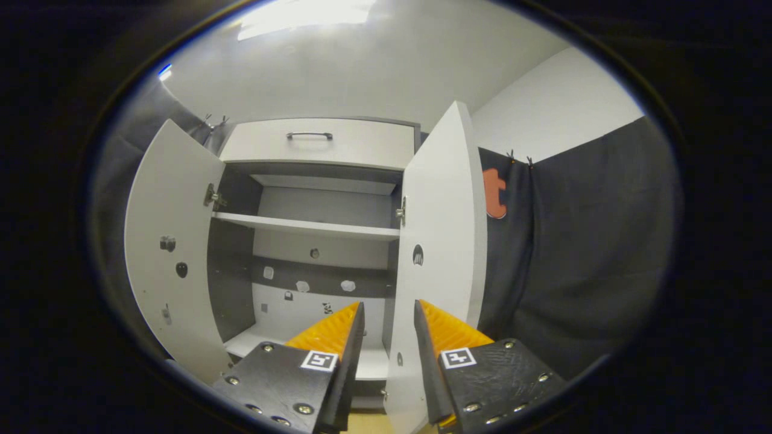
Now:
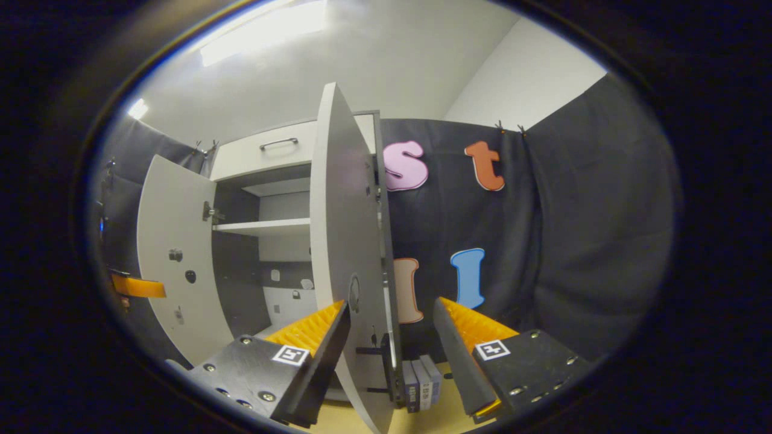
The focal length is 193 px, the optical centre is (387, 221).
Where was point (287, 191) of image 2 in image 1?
[295, 186]
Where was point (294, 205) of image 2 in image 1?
[301, 203]
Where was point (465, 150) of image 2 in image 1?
hidden
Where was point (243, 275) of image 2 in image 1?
[234, 269]
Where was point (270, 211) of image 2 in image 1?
[272, 203]
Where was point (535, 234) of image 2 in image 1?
[524, 263]
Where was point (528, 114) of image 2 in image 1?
[539, 147]
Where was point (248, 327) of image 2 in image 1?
[234, 326]
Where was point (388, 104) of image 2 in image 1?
[401, 111]
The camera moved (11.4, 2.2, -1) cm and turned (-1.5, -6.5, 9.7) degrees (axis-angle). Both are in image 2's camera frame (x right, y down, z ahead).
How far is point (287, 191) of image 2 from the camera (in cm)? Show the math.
Same point in image 1: (295, 186)
Lens distortion: too large to triangulate
Estimated depth ≈ 66.9 cm
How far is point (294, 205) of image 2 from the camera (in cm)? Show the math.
Same point in image 1: (301, 203)
Lens distortion: too large to triangulate
Estimated depth ≈ 69.2 cm
